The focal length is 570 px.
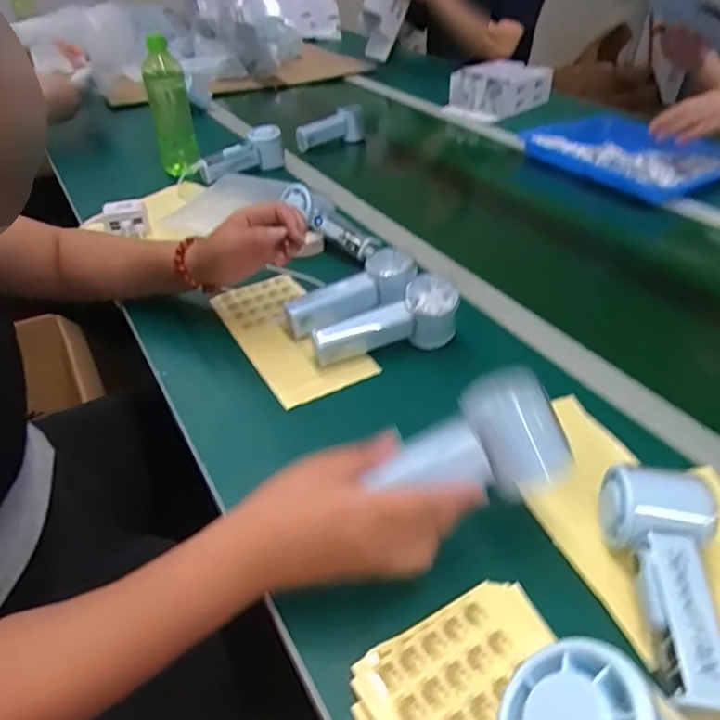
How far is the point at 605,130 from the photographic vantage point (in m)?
1.131

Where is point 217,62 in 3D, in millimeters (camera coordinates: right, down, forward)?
(-371, -774, 1472)

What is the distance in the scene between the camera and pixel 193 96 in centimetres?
126.4

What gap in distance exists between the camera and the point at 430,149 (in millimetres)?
1752

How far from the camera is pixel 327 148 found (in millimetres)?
1112

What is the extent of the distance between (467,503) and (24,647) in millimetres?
276

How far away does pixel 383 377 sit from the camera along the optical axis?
60.8cm

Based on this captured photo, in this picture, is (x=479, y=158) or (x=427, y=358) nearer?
(x=427, y=358)

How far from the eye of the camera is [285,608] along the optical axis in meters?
0.379

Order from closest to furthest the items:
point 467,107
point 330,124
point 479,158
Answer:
point 330,124
point 467,107
point 479,158

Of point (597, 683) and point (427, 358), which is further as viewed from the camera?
point (427, 358)

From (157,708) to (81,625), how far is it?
23.9 cm

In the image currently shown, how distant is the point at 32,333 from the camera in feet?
2.693

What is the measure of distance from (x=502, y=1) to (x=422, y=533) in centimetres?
153.2

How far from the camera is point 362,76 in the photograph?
154.6 centimetres

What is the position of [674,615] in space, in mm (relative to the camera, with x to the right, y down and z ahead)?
(185, 151, 333)

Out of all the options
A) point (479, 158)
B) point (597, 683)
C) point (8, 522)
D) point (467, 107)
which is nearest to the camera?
point (597, 683)

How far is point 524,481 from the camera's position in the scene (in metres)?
0.364

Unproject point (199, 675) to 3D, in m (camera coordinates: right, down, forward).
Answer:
(-0.148, 0.291, 0.521)

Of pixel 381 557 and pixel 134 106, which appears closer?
pixel 381 557

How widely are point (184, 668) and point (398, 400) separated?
13.02 inches

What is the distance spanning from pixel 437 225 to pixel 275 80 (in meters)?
0.769

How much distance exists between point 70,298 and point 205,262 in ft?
0.742
